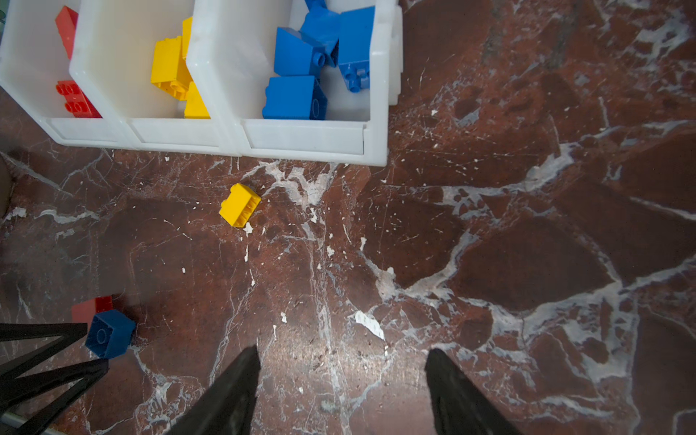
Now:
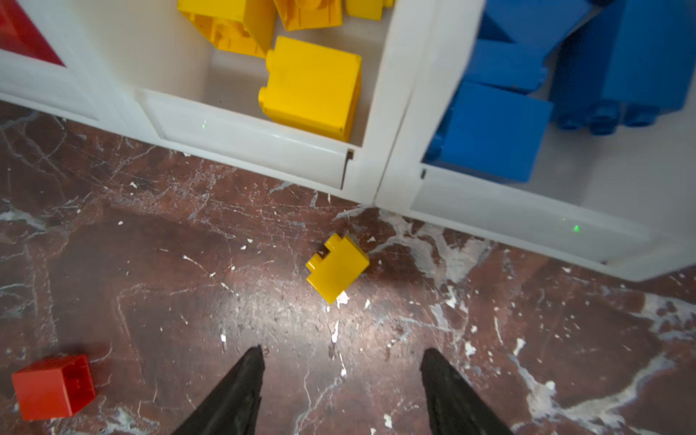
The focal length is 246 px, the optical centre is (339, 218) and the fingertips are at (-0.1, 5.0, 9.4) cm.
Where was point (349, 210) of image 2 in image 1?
[249, 171]
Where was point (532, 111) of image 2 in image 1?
[305, 82]
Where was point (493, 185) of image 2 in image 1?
[280, 120]
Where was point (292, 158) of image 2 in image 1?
[194, 135]
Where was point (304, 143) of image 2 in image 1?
[196, 125]
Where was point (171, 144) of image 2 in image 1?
[147, 145]
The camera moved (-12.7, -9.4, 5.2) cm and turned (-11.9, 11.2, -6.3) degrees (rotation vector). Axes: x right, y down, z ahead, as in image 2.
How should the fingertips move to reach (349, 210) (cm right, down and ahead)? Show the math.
Same point in image 1: (249, 171)
Lens distortion: small
With the camera's turn undone = (249, 171) rotated by (11.9, -11.2, 6.3) degrees = (190, 92)
Disparity in x = 190 - 349 = -159 px
Pixels from centre = 190 - 339 = -149 px
Depth = (focal length * move right - pixels from centre * move ahead) / disparity = (246 * (-12.7) - (-149) * 5.2) / (-159) = (-3124.2 - (-774.8)) / (-159) = -2349.4 / (-159) = 14.8 cm
Right of the camera = (x - centre x) * depth / focal length = (349 - 339) * 14.8 / 246 = 0.6 cm
Down from the camera = (y - centre y) * depth / focal length = (210 - 218) * 14.8 / 246 = -0.5 cm
From the fingertips = (right, down, depth) - fingertips = (0.6, -0.5, 14.8) - (-0.1, 5.0, 9.4) = (0.7, -5.5, 5.4) cm
Between the fingers? no
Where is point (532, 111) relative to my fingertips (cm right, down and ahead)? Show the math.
Same point in image 1: (305, 82)
Lens distortion: small
With the camera's turn undone = (305, 82) rotated by (11.9, -11.2, 6.3) degrees = (266, -10)
Disparity in x = 266 - 532 = -266 px
Pixels from centre = 266 - 339 = -73 px
Depth = (focal length * move right - pixels from centre * move ahead) / disparity = (246 * (-12.7) - (-73) * 5.2) / (-266) = (-3124.2 - (-379.6)) / (-266) = -2744.6 / (-266) = 10.3 cm
Right of the camera ≈ 8.1 cm
Down from the camera ≈ -4.2 cm
From the fingertips = (right, down, depth) - fingertips = (8.1, -4.2, 10.3) - (-0.1, 5.0, 9.4) = (8.2, -9.2, 0.9) cm
Between the fingers? no
